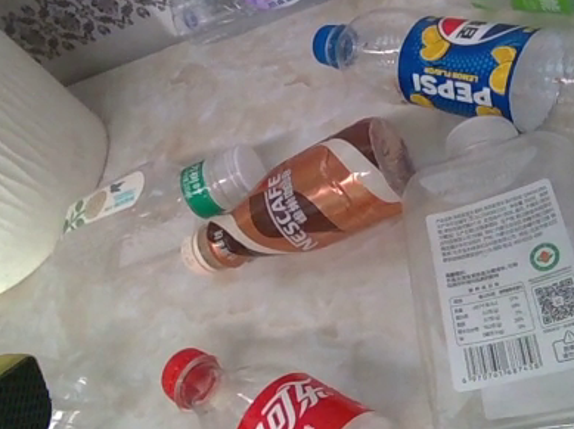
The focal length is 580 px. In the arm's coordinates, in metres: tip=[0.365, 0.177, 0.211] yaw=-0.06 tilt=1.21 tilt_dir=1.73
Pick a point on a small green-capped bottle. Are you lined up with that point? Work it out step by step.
Small green-capped bottle: at (217, 180)
Spot straight below the gripper: below the image
Gap right in the image ≈ -0.171 m
Gap up in the image ≈ 0.210 m
Image right, in the arm's axes = (cos(yaw), sin(yaw)) = (cos(-0.06), sin(-0.06)) = (0.998, -0.060)
Image up, in the arm's axes = (-sin(yaw), cos(yaw)) = (0.060, 0.998)
Move = gap right · image right + gap up · image up = -0.171 · (0.998, -0.060) + 0.210 · (0.060, 0.998) = (-0.158, 0.220) m
Goal = tip + move = (0.365, 0.177) + (-0.158, 0.220) = (0.207, 0.397) m
Distance to move = √((-0.158)² + 0.220²) = 0.271 m
Lined up (within 0.02 m)? 0.271 ≥ 0.02, so no
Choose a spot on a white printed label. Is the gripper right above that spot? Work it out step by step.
White printed label: at (505, 313)
Spot straight below the gripper: below the image
Gap right in the image ≈ -0.001 m
Gap up in the image ≈ 0.072 m
Image right, in the arm's axes = (cos(yaw), sin(yaw)) = (cos(-0.06), sin(-0.06)) = (0.998, -0.060)
Image up, in the arm's axes = (-sin(yaw), cos(yaw)) = (0.060, 0.998)
Move = gap right · image right + gap up · image up = -0.001 · (0.998, -0.060) + 0.072 · (0.060, 0.998) = (0.003, 0.072) m
Goal = tip + move = (0.365, 0.177) + (0.003, 0.072) = (0.368, 0.249) m
Distance to move = √(0.003² + 0.072²) = 0.072 m
Lined up (within 0.02 m)? 0.072 ≥ 0.02, so no
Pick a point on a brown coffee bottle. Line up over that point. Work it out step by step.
Brown coffee bottle: at (313, 196)
Spot straight below the gripper: below the image
Gap right in the image ≈ -0.090 m
Gap up in the image ≈ 0.160 m
Image right, in the arm's axes = (cos(yaw), sin(yaw)) = (cos(-0.06), sin(-0.06)) = (0.998, -0.060)
Image up, in the arm's axes = (-sin(yaw), cos(yaw)) = (0.060, 0.998)
Move = gap right · image right + gap up · image up = -0.090 · (0.998, -0.060) + 0.160 · (0.060, 0.998) = (-0.080, 0.165) m
Goal = tip + move = (0.365, 0.177) + (-0.080, 0.165) = (0.285, 0.342) m
Distance to move = √((-0.080)² + 0.165²) = 0.183 m
Already lined up (within 0.02 m)? 0.183 ≥ 0.02, so no
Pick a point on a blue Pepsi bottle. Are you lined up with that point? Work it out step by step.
Blue Pepsi bottle: at (468, 77)
Spot straight below the gripper: below the image
Gap right in the image ≈ 0.008 m
Gap up in the image ≈ 0.206 m
Image right, in the arm's axes = (cos(yaw), sin(yaw)) = (cos(-0.06), sin(-0.06)) = (0.998, -0.060)
Image up, in the arm's axes = (-sin(yaw), cos(yaw)) = (0.060, 0.998)
Move = gap right · image right + gap up · image up = 0.008 · (0.998, -0.060) + 0.206 · (0.060, 0.998) = (0.020, 0.205) m
Goal = tip + move = (0.365, 0.177) + (0.020, 0.205) = (0.385, 0.382) m
Distance to move = √(0.020² + 0.205²) = 0.206 m
Lined up (within 0.02 m)? 0.206 ≥ 0.02, so no
